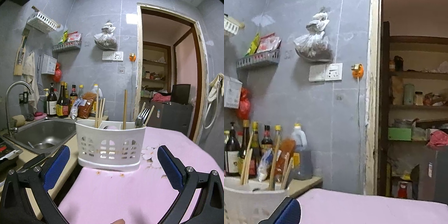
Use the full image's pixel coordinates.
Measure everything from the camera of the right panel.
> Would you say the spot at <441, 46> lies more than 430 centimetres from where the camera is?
no
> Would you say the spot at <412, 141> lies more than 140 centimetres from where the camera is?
yes
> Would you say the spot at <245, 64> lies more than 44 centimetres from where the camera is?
yes
